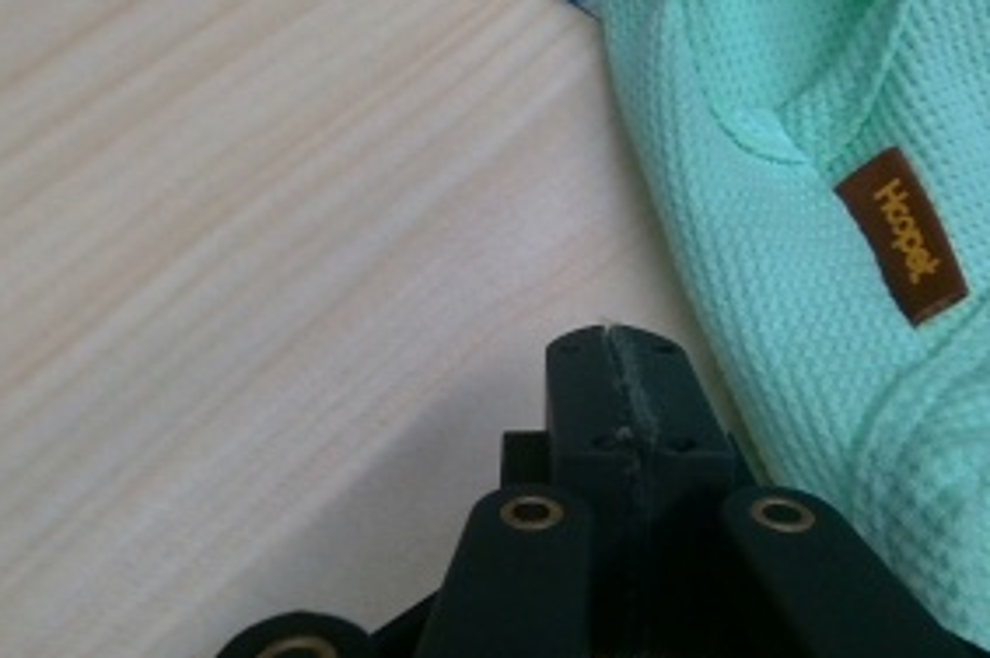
### how long is the thing, the brown label @ [883, 194]
A rough figure will do.
~3 centimetres

### Estimate the distance from the camera to the brown label @ [883, 194]. A rough figure will do.
~14 centimetres

